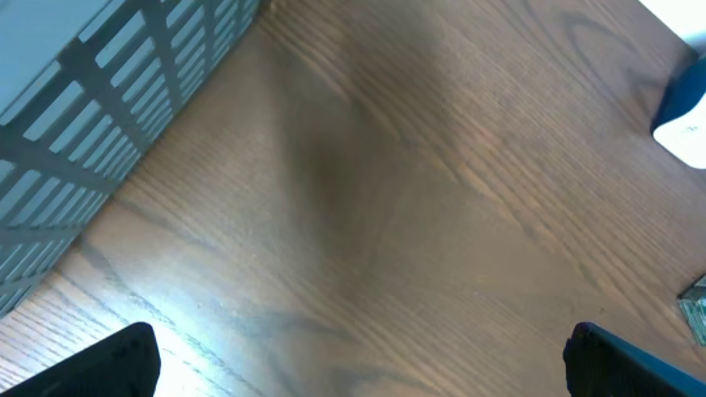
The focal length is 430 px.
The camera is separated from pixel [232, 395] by 35.3 centimeters.
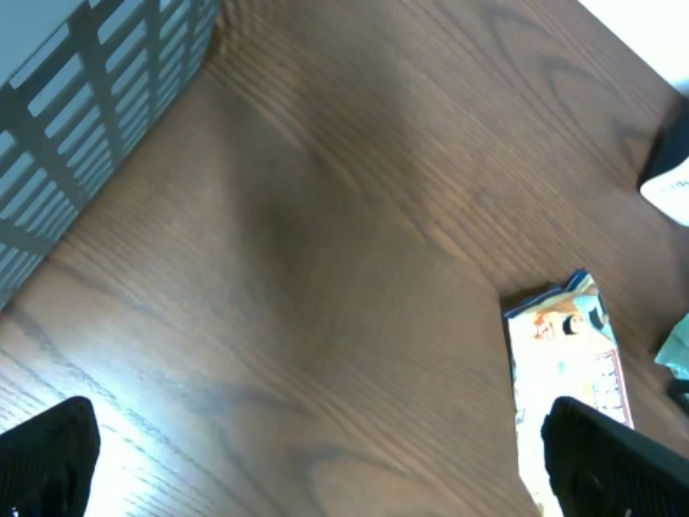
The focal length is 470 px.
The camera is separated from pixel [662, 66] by 54.7 centimeters.
